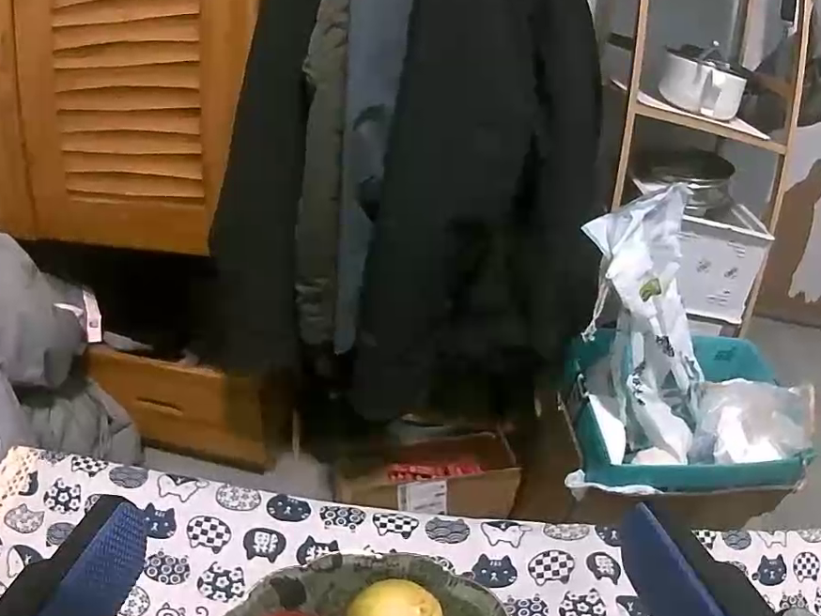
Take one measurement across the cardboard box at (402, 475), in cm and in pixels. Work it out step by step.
Actual span ≈ 30.1 cm
Edges: (334, 475), (520, 475)
Span in pixels = 520 - 334 = 186 px
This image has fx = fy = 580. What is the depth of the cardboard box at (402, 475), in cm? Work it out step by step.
Depth = focal length · actual span / span in pixels = 580 · 30.1 / 186 = 93.9 cm
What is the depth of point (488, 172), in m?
0.592
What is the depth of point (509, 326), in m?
0.747
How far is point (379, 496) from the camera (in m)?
0.834
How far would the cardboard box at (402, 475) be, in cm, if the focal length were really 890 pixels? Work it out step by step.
Depth = focal length · actual span / span in pixels = 890 · 30.1 / 186 = 144.0 cm
